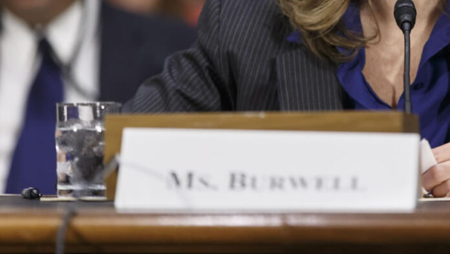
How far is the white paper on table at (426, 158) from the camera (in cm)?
322.3
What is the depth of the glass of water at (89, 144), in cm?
337.7
